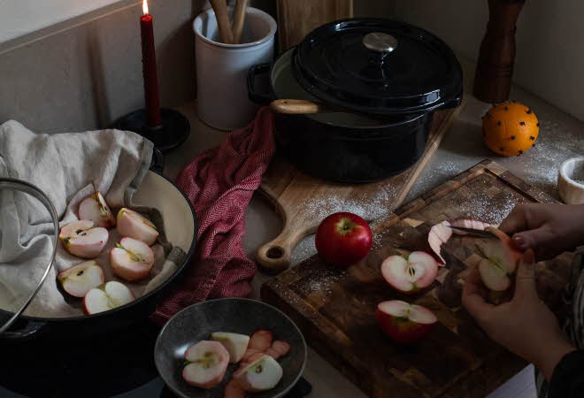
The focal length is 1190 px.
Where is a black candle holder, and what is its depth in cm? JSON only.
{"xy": [159, 133], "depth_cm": 179.1}
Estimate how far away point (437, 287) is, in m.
1.569
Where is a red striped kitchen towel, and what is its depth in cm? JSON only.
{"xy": [221, 214], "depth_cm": 165.8}
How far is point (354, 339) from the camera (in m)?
1.498
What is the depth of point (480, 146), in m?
1.871
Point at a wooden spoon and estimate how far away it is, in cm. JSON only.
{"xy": [303, 107], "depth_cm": 163.2}
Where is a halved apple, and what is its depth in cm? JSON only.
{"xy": [497, 260], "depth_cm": 149.8}
